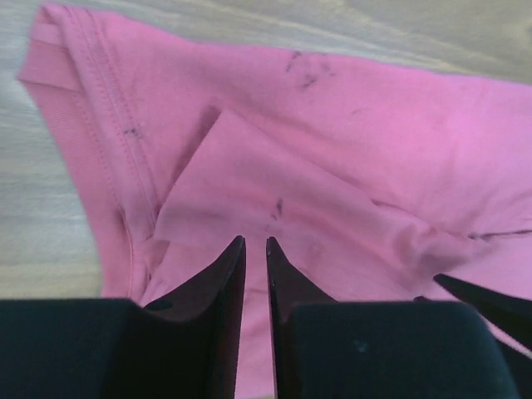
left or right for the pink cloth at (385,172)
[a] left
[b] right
b
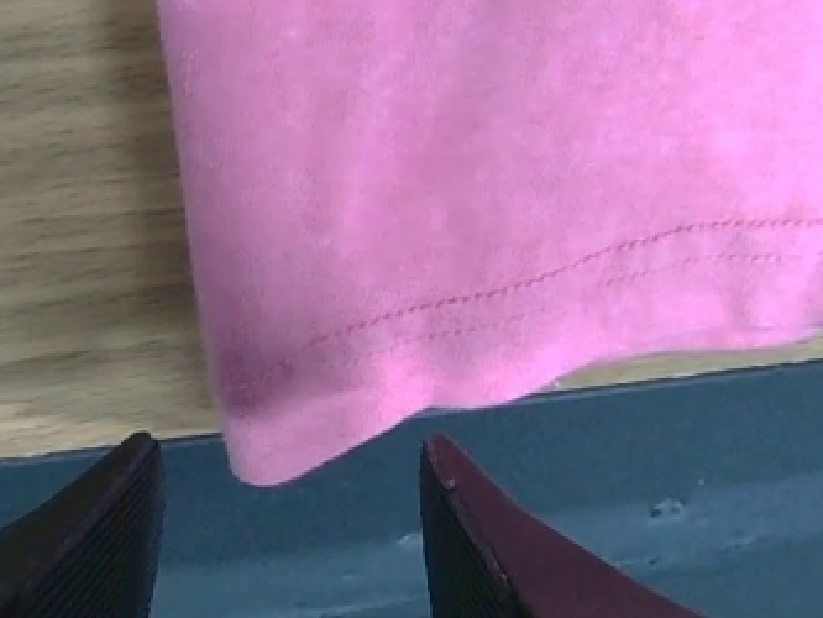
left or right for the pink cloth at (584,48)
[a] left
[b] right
b
